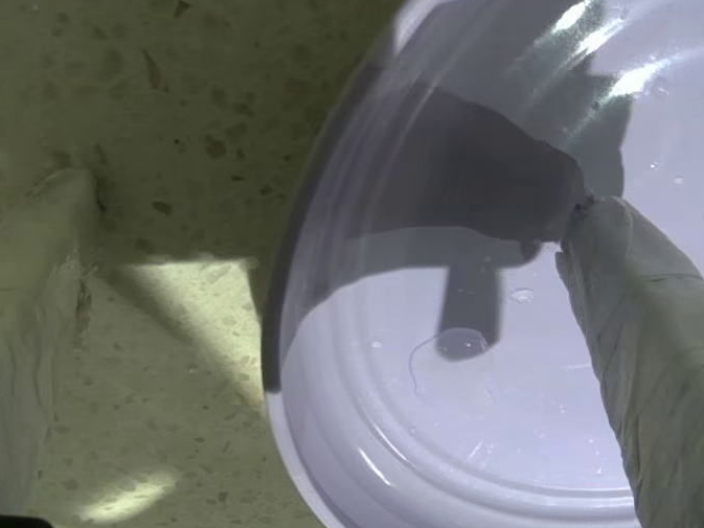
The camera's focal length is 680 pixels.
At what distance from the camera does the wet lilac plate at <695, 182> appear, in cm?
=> Looks like 14.2 cm.
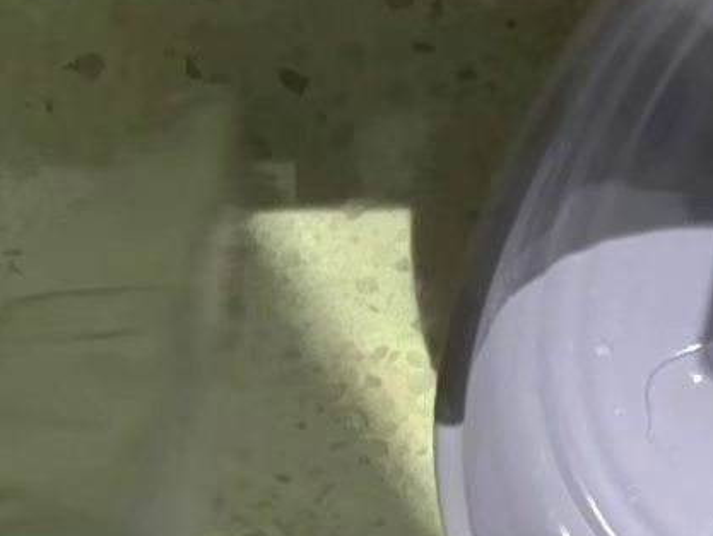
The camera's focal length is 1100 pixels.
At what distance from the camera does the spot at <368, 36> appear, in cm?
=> Looks like 12.5 cm.
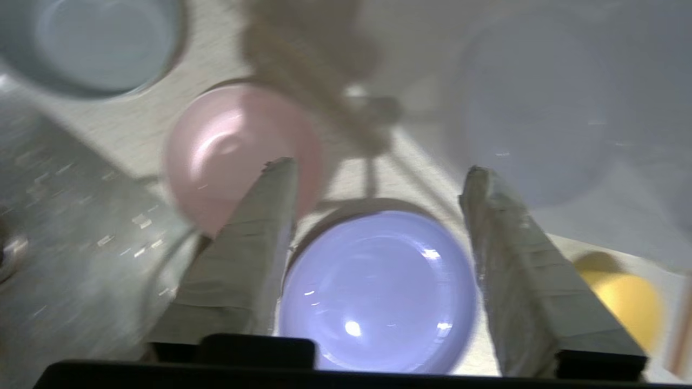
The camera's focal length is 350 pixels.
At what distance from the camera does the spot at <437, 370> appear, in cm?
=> Looks like 35.3 cm.
